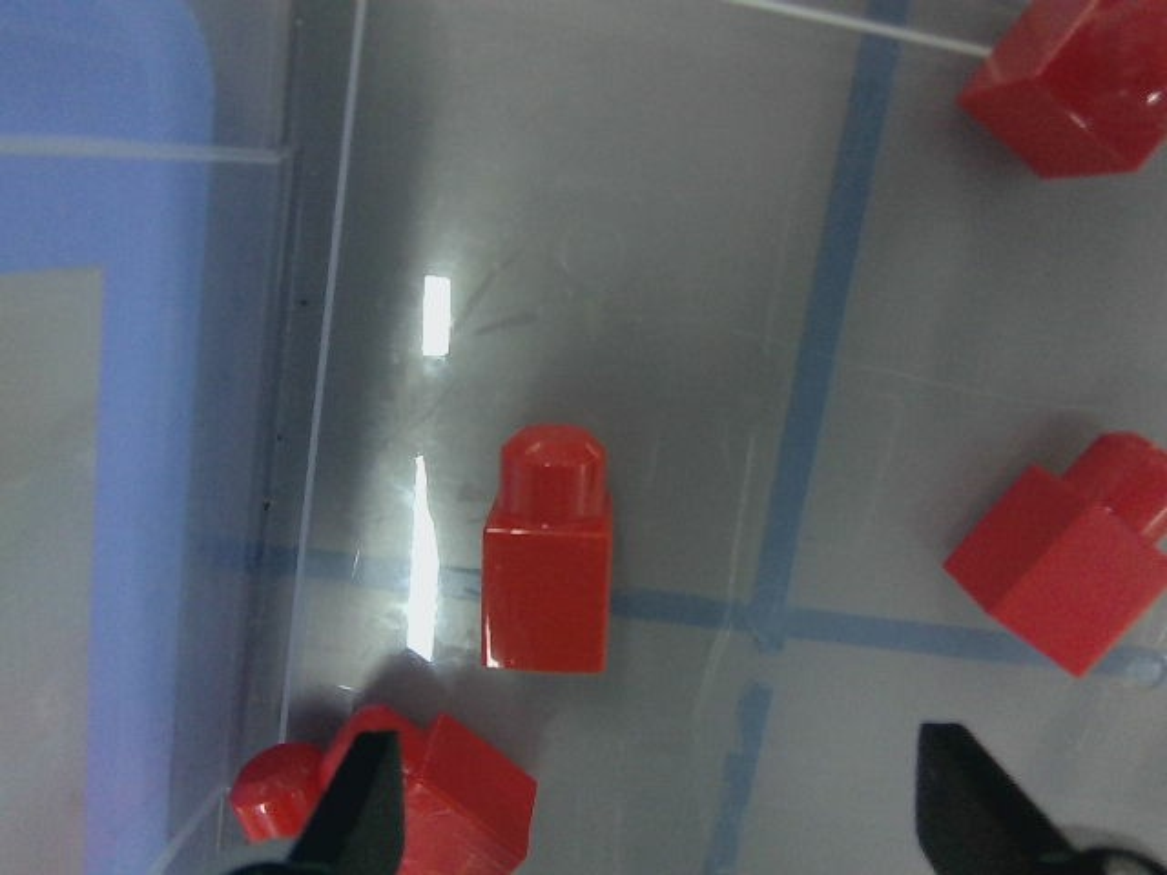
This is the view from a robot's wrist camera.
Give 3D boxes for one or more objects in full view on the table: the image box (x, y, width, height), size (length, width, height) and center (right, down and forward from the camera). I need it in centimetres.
red block: [481, 425, 132, 248], [5.6, 3.0, 3.9], [-0.8, 2.5, 21.9] cm

